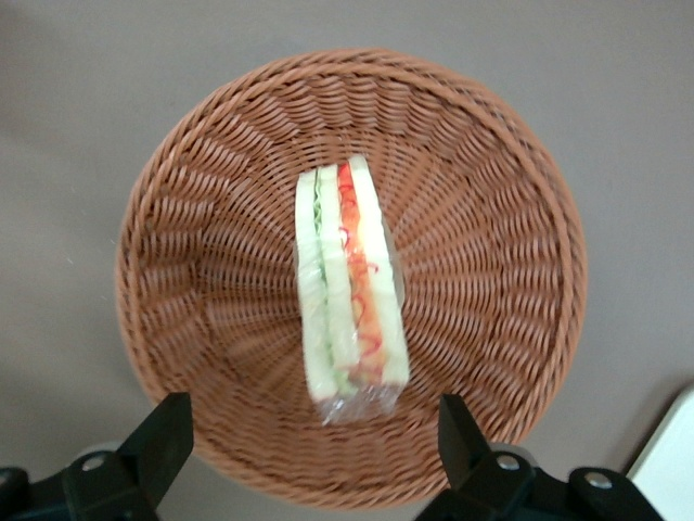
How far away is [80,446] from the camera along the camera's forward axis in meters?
0.34

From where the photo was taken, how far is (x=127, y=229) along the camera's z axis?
0.26 meters

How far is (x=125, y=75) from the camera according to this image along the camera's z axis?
0.29 m

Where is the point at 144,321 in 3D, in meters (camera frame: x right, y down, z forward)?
(-0.132, 0.036, 0.269)

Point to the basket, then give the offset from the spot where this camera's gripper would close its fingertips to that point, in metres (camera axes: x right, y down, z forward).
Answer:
(196, 216), offset (-0.093, -0.086, 0.124)

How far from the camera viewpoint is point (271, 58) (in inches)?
11.48

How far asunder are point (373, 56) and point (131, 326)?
22.0cm

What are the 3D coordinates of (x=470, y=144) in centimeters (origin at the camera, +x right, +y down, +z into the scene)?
(7.6, -7.7, 26.6)

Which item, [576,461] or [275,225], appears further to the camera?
[576,461]

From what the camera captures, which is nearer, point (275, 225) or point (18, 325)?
point (275, 225)

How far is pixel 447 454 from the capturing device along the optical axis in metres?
0.13

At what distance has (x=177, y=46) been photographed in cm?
29.0

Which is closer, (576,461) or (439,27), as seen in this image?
(439,27)

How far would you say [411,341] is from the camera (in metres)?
0.31

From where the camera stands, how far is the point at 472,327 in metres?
0.31

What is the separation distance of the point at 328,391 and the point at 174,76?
9.59 inches

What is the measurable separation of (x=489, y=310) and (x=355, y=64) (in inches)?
7.42

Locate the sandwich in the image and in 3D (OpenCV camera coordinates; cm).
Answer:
(348, 291), at (-0.1, 1.3, 21.2)

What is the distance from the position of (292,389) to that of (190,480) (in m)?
0.12
